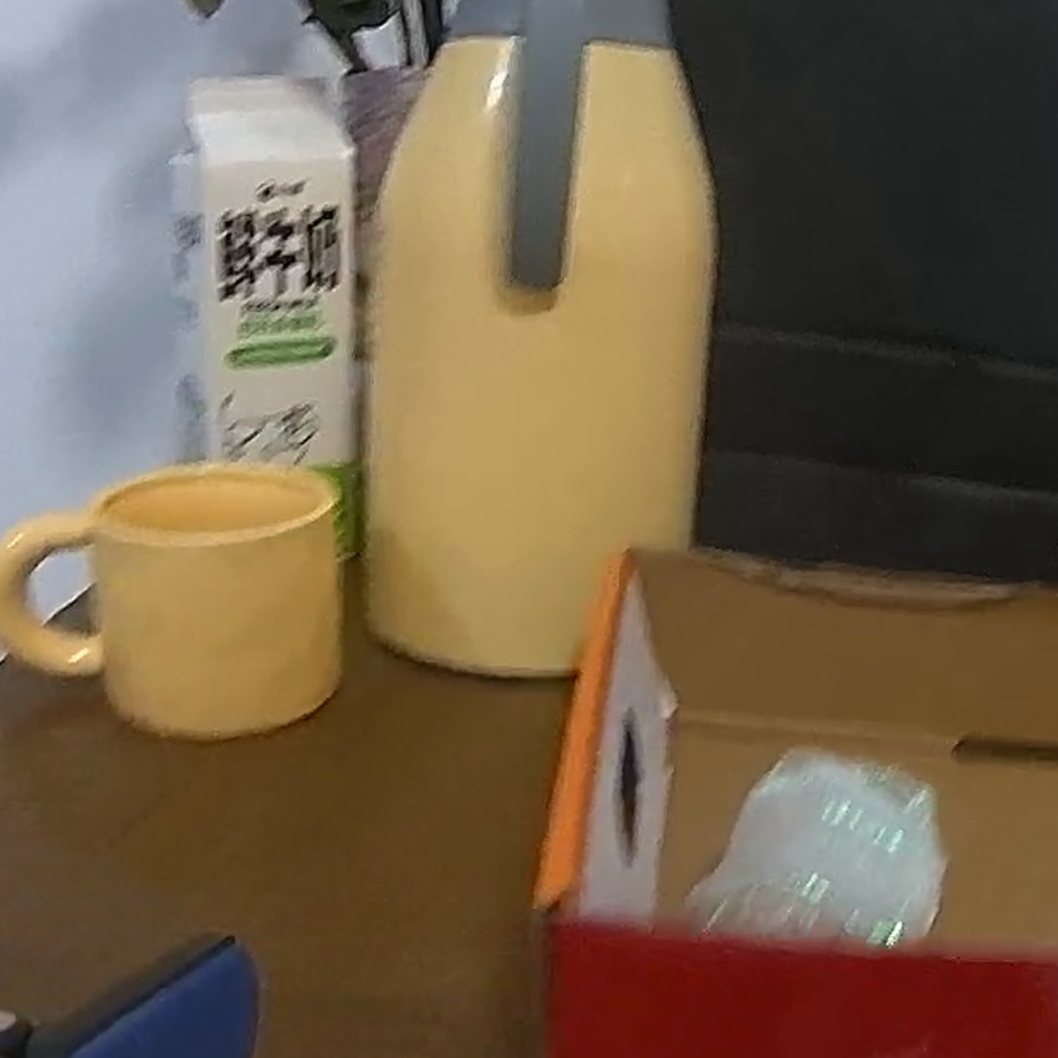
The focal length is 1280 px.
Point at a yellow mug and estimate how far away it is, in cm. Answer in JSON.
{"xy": [213, 599], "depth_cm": 42.4}
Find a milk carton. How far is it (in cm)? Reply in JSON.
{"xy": [273, 290], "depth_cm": 54.6}
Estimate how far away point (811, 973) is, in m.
0.247
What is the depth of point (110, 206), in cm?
70.3
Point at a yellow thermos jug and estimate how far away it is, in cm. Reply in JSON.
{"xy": [539, 342], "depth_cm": 45.9}
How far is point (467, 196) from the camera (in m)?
0.445
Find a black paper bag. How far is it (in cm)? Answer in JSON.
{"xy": [916, 239], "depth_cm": 58.0}
